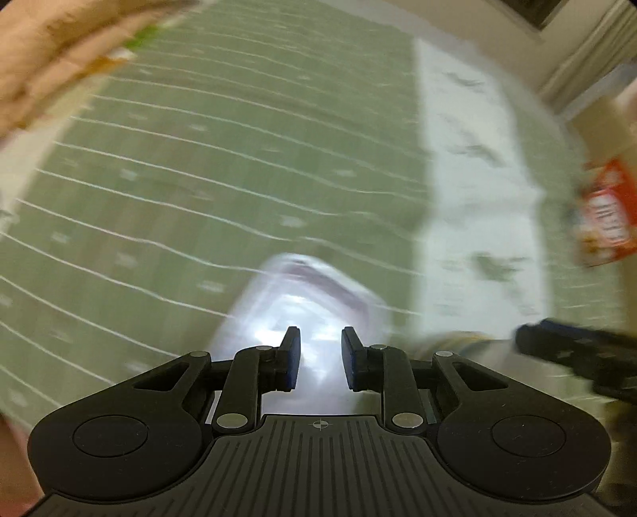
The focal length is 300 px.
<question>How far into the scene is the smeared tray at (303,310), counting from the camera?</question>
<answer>29.1 cm</answer>
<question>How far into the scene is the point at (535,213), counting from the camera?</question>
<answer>50.8 cm</answer>
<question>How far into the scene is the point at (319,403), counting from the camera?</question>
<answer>26.4 cm</answer>
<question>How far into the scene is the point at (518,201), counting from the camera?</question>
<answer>46.7 cm</answer>
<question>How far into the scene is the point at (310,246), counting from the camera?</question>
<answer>31.9 cm</answer>
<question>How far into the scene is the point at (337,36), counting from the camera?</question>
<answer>52.9 cm</answer>
